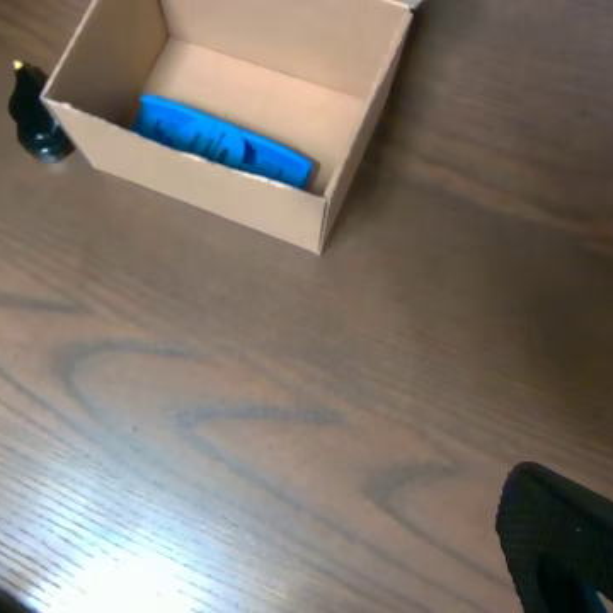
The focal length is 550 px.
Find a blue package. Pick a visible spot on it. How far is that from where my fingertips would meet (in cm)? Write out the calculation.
Where the fingertips would meet: at (232, 507), depth ~ 9.5 cm
Blue package: at (183, 128), depth ~ 41.4 cm
Ahead = object depth - fingertip depth = 41.4 - 9.5 = 31.9 cm
Right of the fingertips ~ -3.8 cm
Down from the fingertips ~ -16.7 cm
Total distance = sqrt(ahead**2 + right**2 + down**2) = sqrt(31.9**2 + (-3.8)**2 + (-16.7)**2) = 36.2 cm
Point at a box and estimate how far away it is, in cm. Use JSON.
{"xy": [281, 65], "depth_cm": 43.1}
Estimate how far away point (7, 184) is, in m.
0.440
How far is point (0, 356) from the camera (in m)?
0.408
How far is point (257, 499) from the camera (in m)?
0.369
